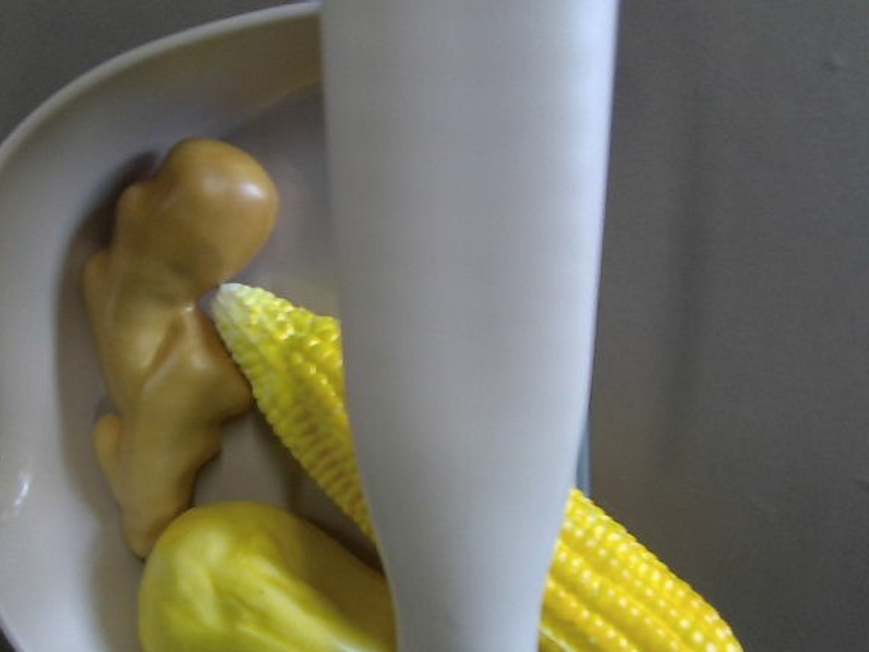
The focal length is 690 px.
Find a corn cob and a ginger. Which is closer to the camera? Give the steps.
Corn cob: pixel (634, 645), depth ≈ 15.2 cm
Ginger: pixel (191, 224), depth ≈ 19.4 cm
Comparison: 15.2 < 19.4
Closer to the camera: corn cob
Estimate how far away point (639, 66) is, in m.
0.197
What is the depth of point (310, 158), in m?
0.211
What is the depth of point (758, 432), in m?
0.215
